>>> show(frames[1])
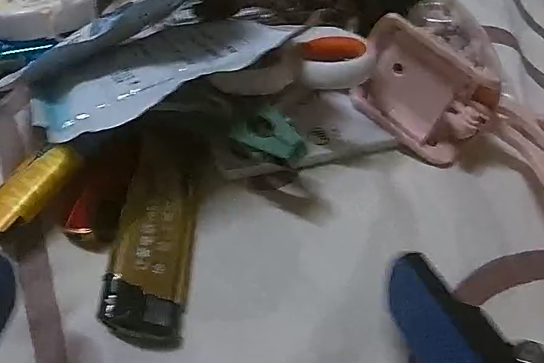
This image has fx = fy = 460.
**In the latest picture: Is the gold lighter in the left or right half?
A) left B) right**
A) left

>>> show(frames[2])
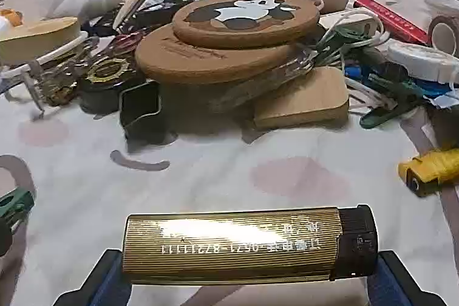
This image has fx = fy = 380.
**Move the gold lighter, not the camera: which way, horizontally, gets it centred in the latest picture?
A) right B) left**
B) left

